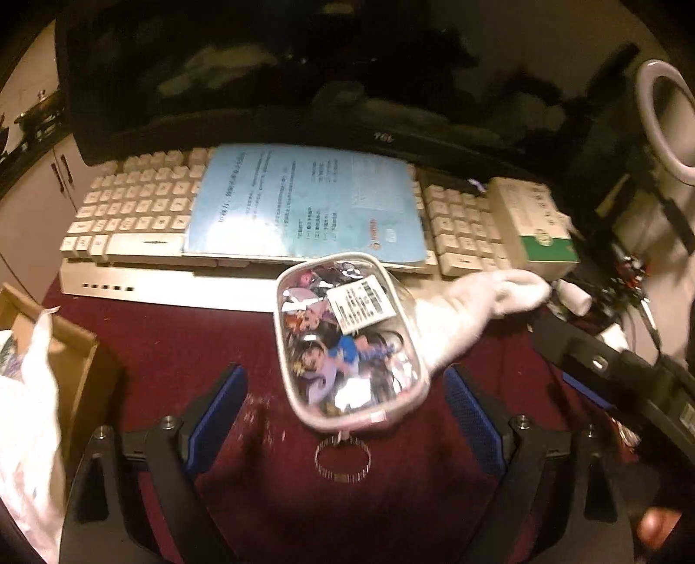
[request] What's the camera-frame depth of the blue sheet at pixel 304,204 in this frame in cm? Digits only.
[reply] 18
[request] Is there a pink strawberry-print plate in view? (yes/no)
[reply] No
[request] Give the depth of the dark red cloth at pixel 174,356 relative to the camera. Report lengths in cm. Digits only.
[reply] 14
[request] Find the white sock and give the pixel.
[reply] 474,313
